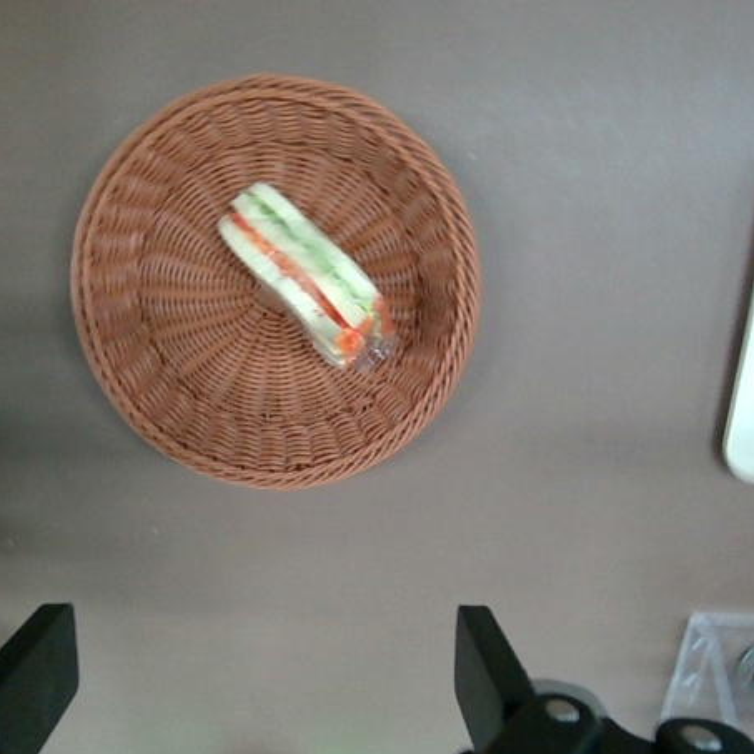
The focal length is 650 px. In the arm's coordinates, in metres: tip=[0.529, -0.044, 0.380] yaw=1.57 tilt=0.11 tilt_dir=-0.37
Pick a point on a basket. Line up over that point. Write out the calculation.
Basket: at (198, 357)
Going straight down, the gripper lands at: (318, 354)
Offset right in the picture ≈ -0.096 m
Offset up in the picture ≈ -0.002 m
Picture right, in the arm's axes = (cos(yaw), sin(yaw)) = (cos(1.57), sin(1.57)) = (0.001, 1.000)
Picture up, in the arm's axes = (-sin(yaw), cos(yaw)) = (-1.000, 0.001)
Move = offset right · picture right + offset up · picture up = -0.096 · (0.001, 1.000) + (-0.002) · (-1.000, 0.001) = (0.002, -0.096) m
Goal = tip + move = (0.529, -0.044) + (0.002, -0.096) = (0.531, -0.140) m
Length of the move = √(0.002² + (-0.096)²) = 0.096 m
Already lined up (within 0.02 m)? 0.096 ≥ 0.02, so no
